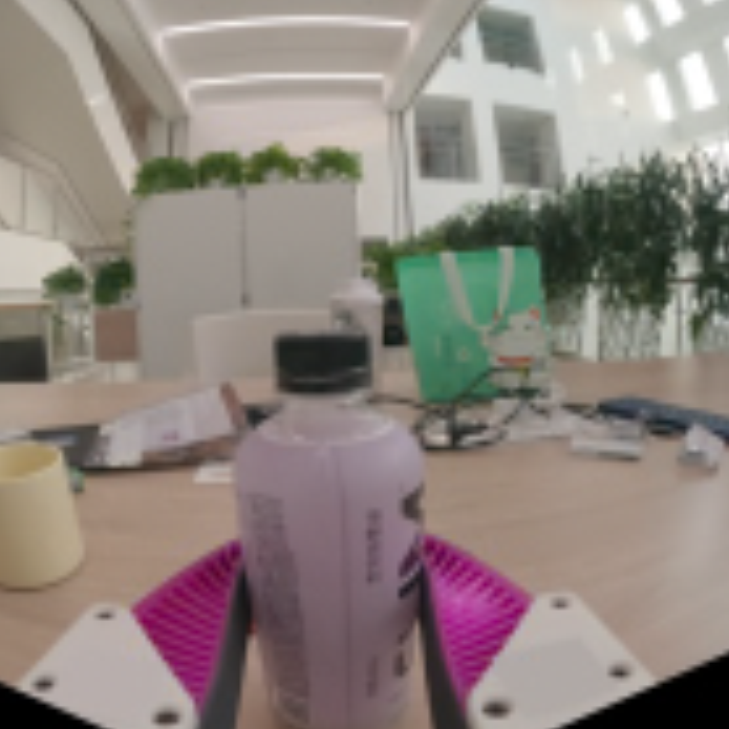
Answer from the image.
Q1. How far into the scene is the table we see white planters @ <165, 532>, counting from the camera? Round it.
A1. From the lens, the table we see white planters @ <165, 532> is about 33 cm away.

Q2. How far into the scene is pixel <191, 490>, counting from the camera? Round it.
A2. From the lens, pixel <191, 490> is about 42 cm away.

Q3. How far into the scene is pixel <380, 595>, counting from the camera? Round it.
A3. From the lens, pixel <380, 595> is about 11 cm away.

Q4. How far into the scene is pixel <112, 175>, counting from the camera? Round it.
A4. From the lens, pixel <112, 175> is about 533 cm away.

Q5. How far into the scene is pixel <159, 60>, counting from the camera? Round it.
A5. From the lens, pixel <159, 60> is about 529 cm away.

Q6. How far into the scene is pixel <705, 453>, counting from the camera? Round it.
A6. From the lens, pixel <705, 453> is about 41 cm away.

